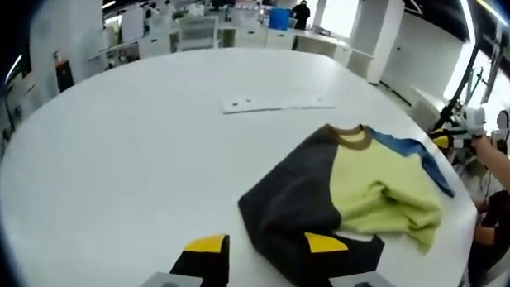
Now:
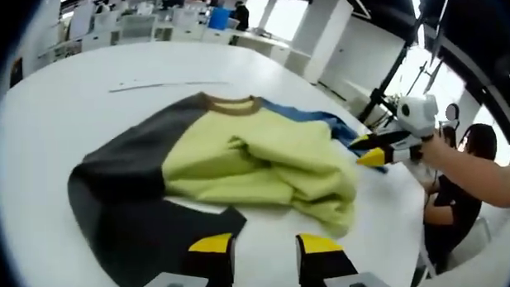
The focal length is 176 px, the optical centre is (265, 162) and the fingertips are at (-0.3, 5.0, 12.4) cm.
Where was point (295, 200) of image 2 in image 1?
[408, 227]
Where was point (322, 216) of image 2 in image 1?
[420, 238]
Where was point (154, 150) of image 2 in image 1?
[320, 192]
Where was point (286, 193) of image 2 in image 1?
[404, 223]
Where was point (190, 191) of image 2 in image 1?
[353, 226]
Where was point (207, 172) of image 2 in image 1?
[363, 211]
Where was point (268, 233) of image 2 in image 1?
[394, 253]
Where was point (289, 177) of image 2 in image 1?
[408, 212]
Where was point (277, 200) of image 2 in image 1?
[399, 229]
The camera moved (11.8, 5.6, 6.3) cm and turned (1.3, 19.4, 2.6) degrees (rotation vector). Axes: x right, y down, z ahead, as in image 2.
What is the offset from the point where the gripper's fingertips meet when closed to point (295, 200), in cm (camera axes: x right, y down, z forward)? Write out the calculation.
In image 1: (408, 227)
Lens distortion: too large to triangulate
Depth by eye ≈ 18.9 cm
Right of the camera ≈ 3.4 cm
Down from the camera ≈ 4.2 cm
Offset = (right, down, depth) - fingertips = (3.4, 4.2, 18.9) - (-0.3, 5.0, 12.4) = (3.7, -0.8, 6.5) cm
Between the fingers? no
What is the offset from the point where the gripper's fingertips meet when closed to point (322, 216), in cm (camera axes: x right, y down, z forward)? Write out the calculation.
In image 1: (420, 238)
Lens distortion: too large to triangulate
Depth by eye ≈ 18.4 cm
Right of the camera ≈ 6.5 cm
Down from the camera ≈ 6.0 cm
Offset = (right, down, depth) - fingertips = (6.5, 6.0, 18.4) - (-0.3, 5.0, 12.4) = (6.8, 1.0, 6.0) cm
Between the fingers? no
